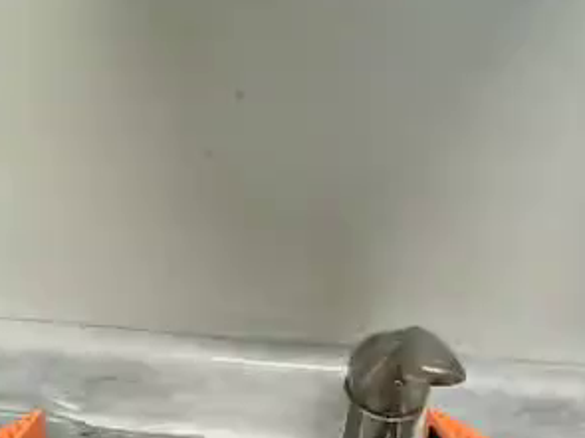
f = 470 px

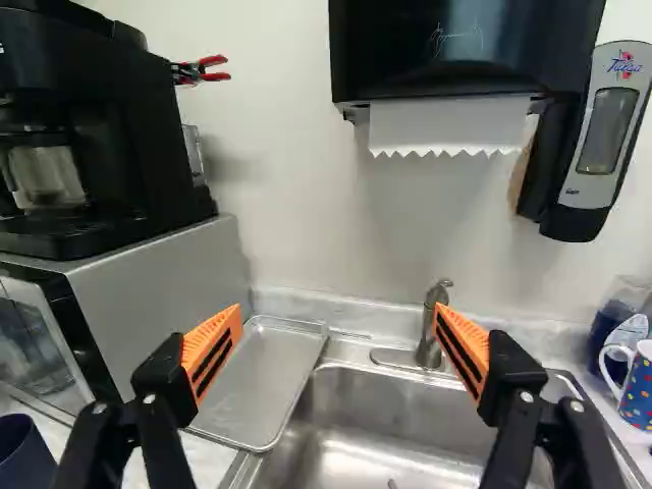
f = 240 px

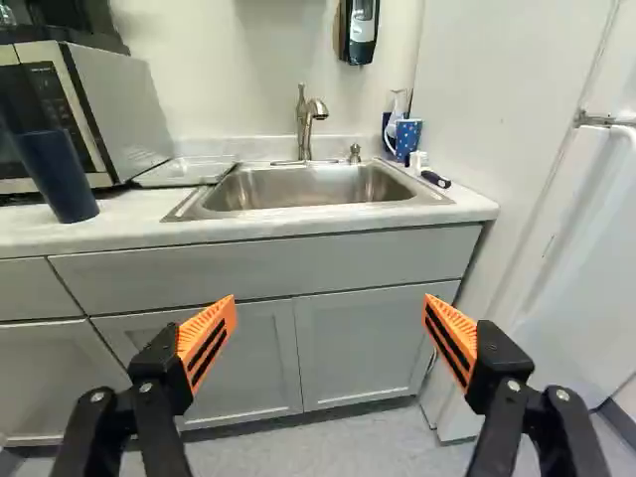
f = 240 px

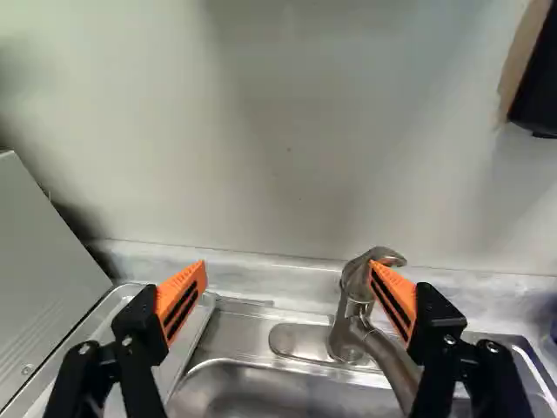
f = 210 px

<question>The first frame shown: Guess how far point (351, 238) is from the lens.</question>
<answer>35.5 centimeters</answer>
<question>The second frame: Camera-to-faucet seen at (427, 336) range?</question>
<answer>51.1 centimeters</answer>
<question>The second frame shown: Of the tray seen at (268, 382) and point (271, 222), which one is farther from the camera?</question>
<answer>Point (271, 222)</answer>
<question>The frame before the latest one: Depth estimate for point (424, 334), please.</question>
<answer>71.5 centimeters</answer>
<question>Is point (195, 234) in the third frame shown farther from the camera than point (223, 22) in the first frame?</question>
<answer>Yes</answer>
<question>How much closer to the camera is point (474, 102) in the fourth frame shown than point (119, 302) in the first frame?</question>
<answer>17.3 centimeters</answer>
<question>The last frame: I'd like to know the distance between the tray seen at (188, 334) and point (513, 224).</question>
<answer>55.2 centimeters</answer>
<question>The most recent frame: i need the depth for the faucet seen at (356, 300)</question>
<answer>24.9 centimeters</answer>
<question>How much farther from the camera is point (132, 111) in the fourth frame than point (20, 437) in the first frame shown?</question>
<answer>14.8 centimeters</answer>
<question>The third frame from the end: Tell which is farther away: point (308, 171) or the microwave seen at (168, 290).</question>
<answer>Point (308, 171)</answer>
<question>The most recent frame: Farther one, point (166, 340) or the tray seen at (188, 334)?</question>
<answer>The tray seen at (188, 334)</answer>
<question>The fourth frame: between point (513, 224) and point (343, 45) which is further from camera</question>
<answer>Point (513, 224)</answer>
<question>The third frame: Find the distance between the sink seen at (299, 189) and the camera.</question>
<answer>89.6 centimeters</answer>
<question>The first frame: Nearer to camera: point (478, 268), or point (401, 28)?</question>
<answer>Point (401, 28)</answer>
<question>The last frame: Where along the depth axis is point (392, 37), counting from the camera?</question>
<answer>20.3 centimeters</answer>
